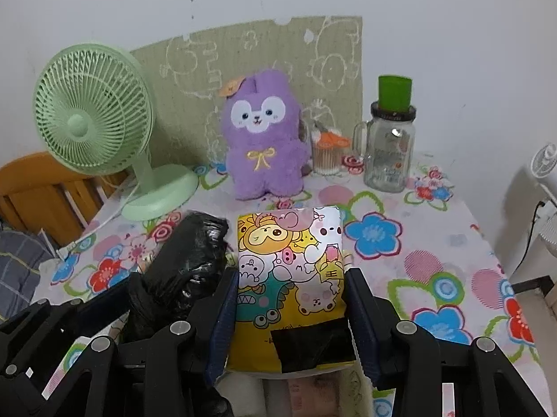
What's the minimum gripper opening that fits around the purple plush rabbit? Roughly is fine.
121 millimeters
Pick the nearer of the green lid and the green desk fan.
the green desk fan
